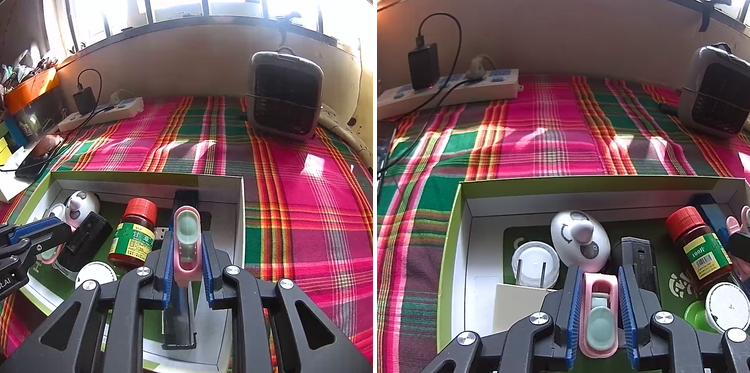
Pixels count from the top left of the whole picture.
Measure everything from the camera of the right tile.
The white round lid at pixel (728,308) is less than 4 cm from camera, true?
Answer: No.
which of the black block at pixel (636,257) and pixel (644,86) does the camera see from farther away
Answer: Pixel (644,86).
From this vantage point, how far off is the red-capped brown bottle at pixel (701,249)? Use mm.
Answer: 129 mm.
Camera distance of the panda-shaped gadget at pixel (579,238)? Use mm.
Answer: 138 mm.
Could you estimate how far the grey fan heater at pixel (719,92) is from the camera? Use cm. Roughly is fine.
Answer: 27 cm.
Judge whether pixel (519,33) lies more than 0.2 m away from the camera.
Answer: Yes.
